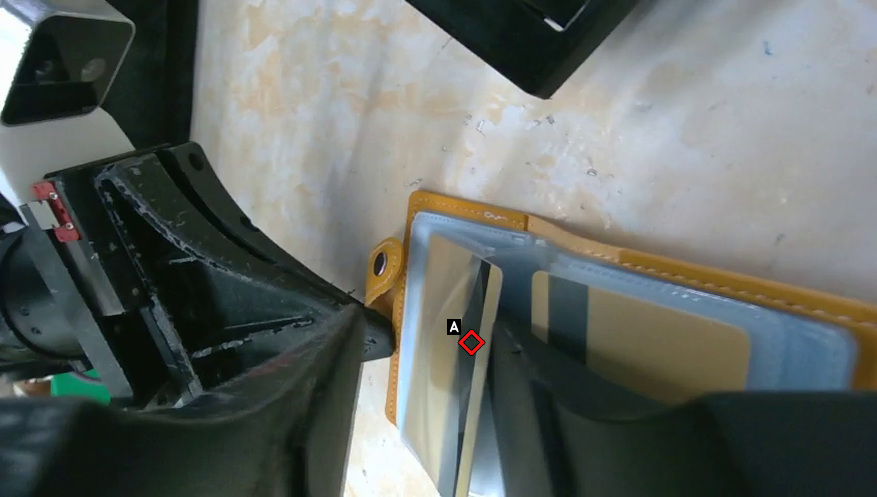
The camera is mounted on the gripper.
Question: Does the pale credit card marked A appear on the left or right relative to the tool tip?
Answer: right

